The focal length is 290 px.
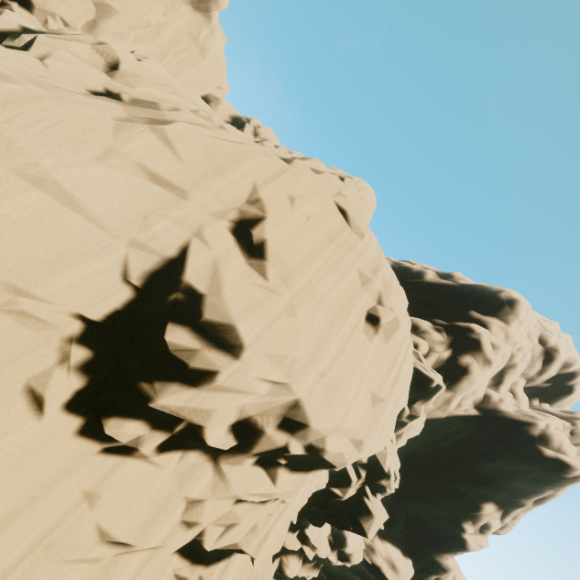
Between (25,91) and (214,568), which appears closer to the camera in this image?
(25,91)

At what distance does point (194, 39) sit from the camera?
92.9ft

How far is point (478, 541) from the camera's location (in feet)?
98.8

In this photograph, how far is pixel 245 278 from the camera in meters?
8.18

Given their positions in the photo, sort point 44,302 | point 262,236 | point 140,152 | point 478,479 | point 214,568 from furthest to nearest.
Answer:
1. point 478,479
2. point 214,568
3. point 262,236
4. point 140,152
5. point 44,302

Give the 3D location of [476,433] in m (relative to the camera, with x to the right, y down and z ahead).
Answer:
(17.32, 13.31, 27.12)

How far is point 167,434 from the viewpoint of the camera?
699 centimetres

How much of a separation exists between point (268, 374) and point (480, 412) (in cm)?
2790

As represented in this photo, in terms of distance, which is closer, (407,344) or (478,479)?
(407,344)

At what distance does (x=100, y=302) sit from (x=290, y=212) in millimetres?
5766

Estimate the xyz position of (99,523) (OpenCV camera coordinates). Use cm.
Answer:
(-406, 498, 628)

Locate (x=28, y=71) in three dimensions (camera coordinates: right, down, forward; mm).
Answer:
(-6402, -5351, 7204)

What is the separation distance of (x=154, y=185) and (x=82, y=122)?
5.64ft

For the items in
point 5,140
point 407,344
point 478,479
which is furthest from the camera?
point 478,479

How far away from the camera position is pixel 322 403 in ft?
26.6

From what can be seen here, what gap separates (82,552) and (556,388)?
4106 centimetres

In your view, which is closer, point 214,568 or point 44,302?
point 44,302

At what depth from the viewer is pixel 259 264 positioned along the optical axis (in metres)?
8.51

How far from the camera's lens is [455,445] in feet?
91.5

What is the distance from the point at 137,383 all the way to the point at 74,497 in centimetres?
249

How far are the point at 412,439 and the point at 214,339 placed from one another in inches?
1079

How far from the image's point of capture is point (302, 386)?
800 cm

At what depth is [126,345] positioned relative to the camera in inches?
285
